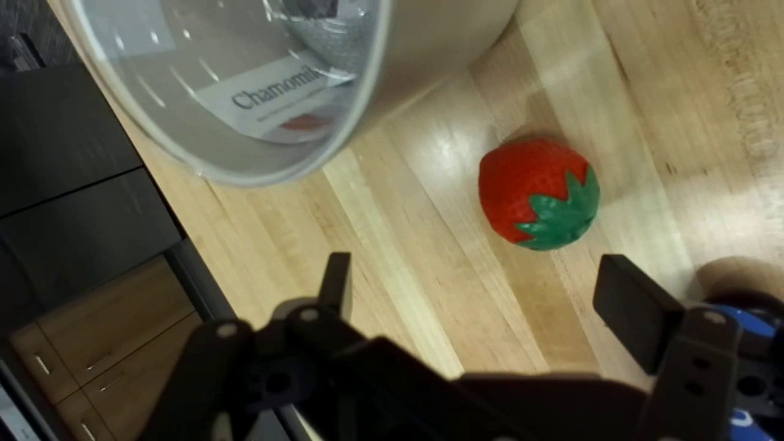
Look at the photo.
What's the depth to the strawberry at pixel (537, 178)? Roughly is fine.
It's roughly 17 centimetres from the lens.
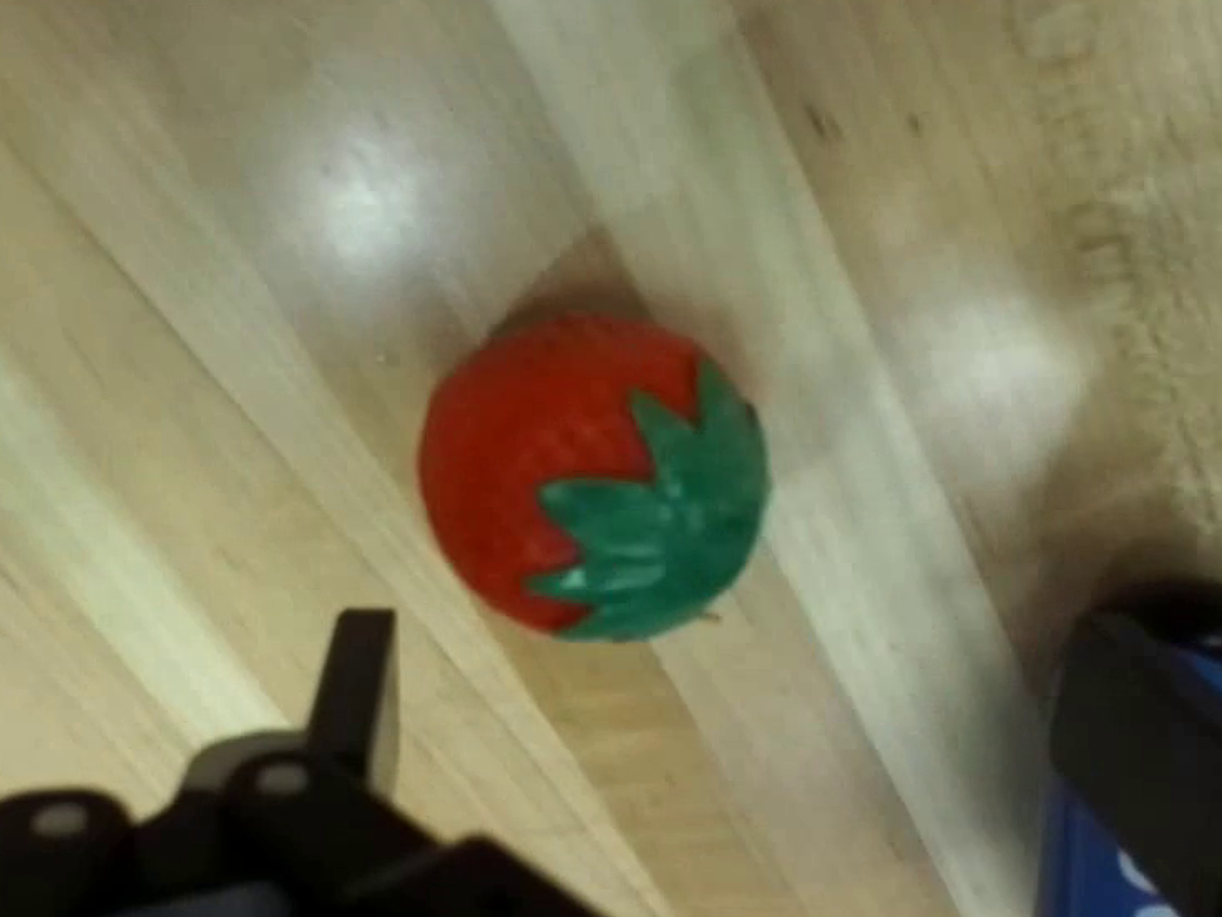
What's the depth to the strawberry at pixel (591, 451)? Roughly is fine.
It's roughly 15 centimetres from the lens.
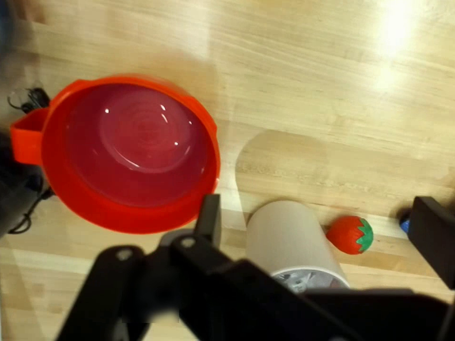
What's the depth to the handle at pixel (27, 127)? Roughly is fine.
It's roughly 27 centimetres from the lens.
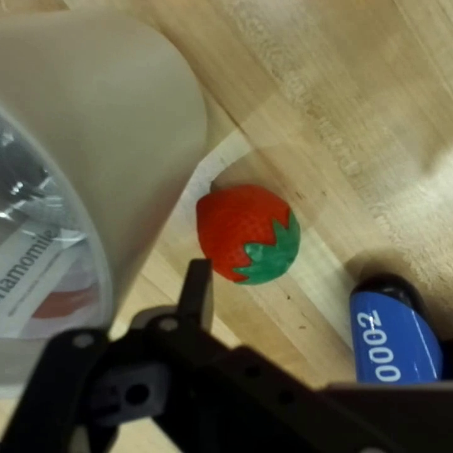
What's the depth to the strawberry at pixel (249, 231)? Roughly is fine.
It's roughly 19 centimetres from the lens.
